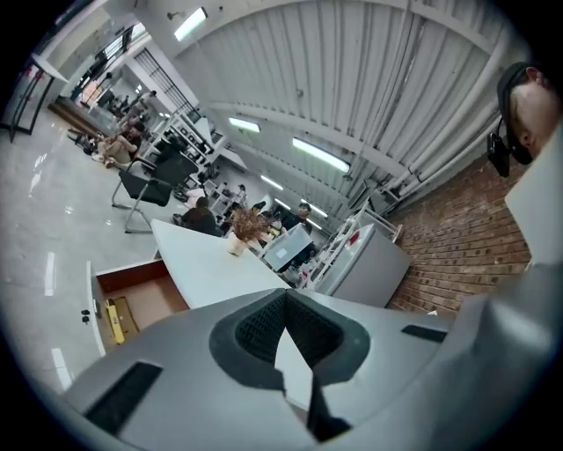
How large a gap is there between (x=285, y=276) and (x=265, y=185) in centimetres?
399.4

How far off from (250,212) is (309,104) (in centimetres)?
240.4

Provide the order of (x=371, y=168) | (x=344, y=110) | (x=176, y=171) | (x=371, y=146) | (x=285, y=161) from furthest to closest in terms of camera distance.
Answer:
1. (x=285, y=161)
2. (x=371, y=168)
3. (x=371, y=146)
4. (x=344, y=110)
5. (x=176, y=171)

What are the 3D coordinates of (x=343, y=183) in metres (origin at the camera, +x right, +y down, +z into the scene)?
(1.596, -1.072, 3.302)

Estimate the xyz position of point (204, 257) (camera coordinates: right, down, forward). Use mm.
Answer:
(-272, 116, 413)

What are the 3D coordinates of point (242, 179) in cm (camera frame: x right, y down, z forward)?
(-177.6, -192.4, 545.3)

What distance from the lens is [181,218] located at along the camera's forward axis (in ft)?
5.184

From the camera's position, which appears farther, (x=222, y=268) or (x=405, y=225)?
(x=405, y=225)

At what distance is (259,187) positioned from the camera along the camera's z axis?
5.465 m

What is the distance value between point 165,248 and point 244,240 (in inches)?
14.17

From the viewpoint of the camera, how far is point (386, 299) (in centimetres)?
94.8

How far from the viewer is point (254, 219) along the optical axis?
0.605 metres

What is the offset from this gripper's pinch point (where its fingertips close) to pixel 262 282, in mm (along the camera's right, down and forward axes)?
(-102, 210, 458)

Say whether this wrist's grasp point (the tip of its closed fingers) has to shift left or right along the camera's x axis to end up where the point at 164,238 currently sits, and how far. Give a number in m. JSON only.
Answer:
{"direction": "left", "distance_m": 0.368}

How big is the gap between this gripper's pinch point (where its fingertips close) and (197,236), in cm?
54.3

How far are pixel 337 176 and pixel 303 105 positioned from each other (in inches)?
75.32

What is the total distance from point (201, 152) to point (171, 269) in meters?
4.905

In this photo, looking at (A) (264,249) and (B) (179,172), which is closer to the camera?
(B) (179,172)

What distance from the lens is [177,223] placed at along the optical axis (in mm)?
1891

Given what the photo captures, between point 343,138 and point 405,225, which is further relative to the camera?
point 343,138

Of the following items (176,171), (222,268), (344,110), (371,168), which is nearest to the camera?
(222,268)

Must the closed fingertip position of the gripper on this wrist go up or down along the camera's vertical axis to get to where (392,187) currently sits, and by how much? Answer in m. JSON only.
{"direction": "up", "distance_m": 0.647}

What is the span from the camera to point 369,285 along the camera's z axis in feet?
3.304

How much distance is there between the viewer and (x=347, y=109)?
1.514 meters

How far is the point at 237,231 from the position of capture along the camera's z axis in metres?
0.613

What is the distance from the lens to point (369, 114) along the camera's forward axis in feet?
4.452

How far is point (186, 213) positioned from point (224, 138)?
4389 mm
